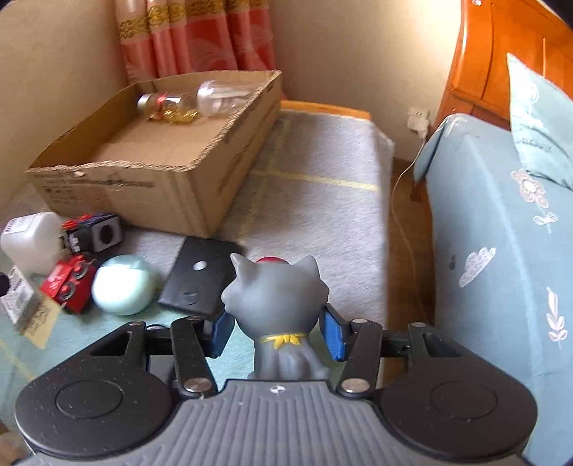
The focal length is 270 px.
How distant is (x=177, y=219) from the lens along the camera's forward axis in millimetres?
204

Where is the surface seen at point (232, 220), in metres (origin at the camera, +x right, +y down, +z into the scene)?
(-0.042, -0.022, 0.239)

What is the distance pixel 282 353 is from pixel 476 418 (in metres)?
0.075

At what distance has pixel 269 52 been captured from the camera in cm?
77.6

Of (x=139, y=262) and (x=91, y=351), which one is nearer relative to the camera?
(x=91, y=351)

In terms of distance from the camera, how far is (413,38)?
659 millimetres

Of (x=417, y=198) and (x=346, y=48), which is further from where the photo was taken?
(x=417, y=198)

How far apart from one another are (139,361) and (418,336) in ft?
0.292

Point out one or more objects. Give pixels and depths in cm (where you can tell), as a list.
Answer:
- bed (501, 251): 38.6 cm
- cable (392, 206)
- grey cat figurine (276, 294): 11.3 cm

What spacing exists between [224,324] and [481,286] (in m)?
0.554

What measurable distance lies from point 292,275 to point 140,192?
0.471 ft

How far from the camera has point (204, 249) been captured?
210 millimetres

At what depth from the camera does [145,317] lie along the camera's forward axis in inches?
7.17

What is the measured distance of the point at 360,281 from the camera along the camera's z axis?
20.0cm

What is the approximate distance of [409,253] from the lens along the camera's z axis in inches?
33.90

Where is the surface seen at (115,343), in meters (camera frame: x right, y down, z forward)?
(-0.056, 0.033, 0.075)

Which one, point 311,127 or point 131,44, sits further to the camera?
point 131,44

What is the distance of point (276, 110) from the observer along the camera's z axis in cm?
33.4
